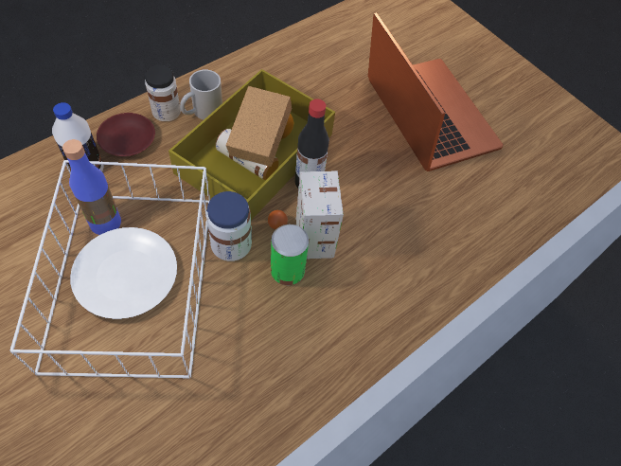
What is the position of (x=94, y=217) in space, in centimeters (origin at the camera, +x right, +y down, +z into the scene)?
(-40.0, -2.9, 108.0)

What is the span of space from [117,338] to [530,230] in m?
0.849

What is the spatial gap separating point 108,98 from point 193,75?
110.3 centimetres

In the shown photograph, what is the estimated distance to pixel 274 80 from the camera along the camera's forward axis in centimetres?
129.0

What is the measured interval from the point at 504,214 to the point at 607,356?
0.894 meters

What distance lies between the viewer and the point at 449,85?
1.403m

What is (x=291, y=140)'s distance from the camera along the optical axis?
1289mm

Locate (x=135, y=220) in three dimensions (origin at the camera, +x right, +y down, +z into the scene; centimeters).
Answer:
(-34.7, -2.5, 115.8)

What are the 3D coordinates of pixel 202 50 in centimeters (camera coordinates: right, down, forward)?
(-44.4, -74.6, 238.7)

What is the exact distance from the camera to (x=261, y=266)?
1123mm

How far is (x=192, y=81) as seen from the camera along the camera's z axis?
1264mm

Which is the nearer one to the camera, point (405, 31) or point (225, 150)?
point (225, 150)

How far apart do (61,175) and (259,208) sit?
1.224ft

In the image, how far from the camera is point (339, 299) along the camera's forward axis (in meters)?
1.098

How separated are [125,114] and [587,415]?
5.029 feet

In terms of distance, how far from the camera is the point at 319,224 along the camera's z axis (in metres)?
1.031

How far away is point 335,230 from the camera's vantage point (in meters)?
1.055

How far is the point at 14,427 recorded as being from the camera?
941 millimetres

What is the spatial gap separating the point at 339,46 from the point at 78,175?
29.94 inches
